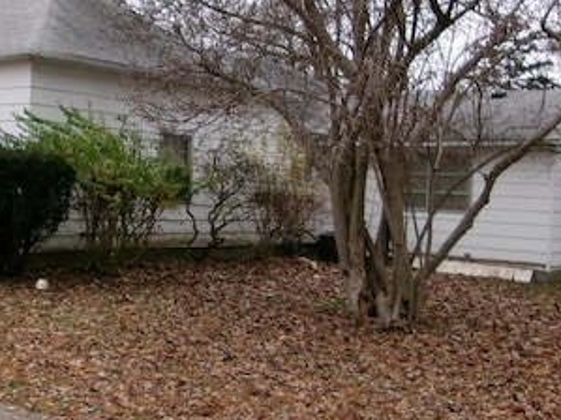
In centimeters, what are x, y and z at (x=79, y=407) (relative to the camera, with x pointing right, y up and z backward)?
(-144, -142, -627)

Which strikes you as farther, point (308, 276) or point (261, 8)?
point (308, 276)

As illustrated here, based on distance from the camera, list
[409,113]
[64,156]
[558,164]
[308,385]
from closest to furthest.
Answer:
[308,385] → [409,113] → [64,156] → [558,164]

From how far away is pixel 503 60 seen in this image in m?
9.31

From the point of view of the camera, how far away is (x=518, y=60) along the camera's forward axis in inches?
380

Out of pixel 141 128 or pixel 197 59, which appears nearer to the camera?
pixel 197 59

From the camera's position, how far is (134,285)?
12.5m

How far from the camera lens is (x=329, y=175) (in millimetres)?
10280

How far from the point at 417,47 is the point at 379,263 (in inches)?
104

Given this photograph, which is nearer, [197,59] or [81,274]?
[197,59]

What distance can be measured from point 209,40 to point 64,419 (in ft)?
17.2

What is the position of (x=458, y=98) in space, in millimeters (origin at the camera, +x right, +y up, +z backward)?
(1826, 1164, -9463)

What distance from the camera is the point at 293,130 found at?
31.9 ft

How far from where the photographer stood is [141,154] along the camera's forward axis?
13764 millimetres

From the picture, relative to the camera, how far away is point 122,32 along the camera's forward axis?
11220mm

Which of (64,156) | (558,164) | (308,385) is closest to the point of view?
(308,385)

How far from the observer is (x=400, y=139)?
9.33m

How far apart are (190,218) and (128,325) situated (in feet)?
21.4

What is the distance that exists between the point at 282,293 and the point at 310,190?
385 centimetres

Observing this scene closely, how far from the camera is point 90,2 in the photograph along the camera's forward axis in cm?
1577

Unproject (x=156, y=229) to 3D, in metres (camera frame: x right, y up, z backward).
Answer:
(-2.12, -0.34, -15.03)

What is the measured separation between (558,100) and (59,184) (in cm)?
1060

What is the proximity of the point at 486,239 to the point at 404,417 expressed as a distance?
11.5 m
